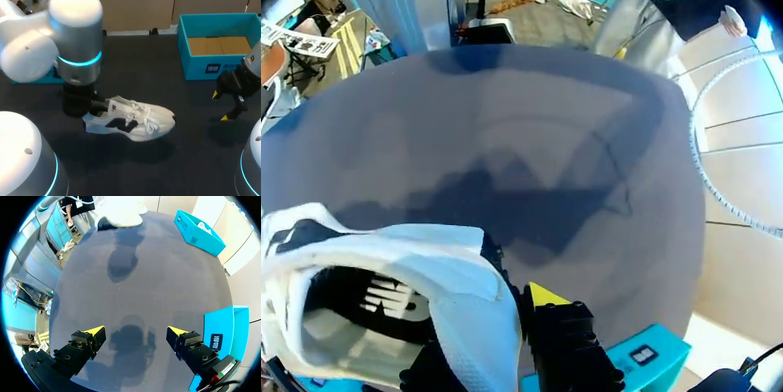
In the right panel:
(1) Verify: point (359, 220) has smaller depth from the camera than point (635, 235). True or false?
Solution: True.
(2) Quick one: depth of point (449, 162), in meters?
Solution: Along the camera's viewing axis, point (449, 162) is 0.275 meters out.
(3) Calculate the distance from point (503, 160) to point (423, 111). Use meters.
Solution: The 3D distance between point (503, 160) and point (423, 111) comes to 0.151 meters.
(4) How far into the scene is point (550, 267), counting from the camera, in meters?
Solution: The camera sees point (550, 267) at a depth of 0.300 meters.
(5) Point (359, 220) is how far from point (550, 267), in meters?
Solution: Point (359, 220) lies at a distance from point (550, 267) of about 0.317 meters.
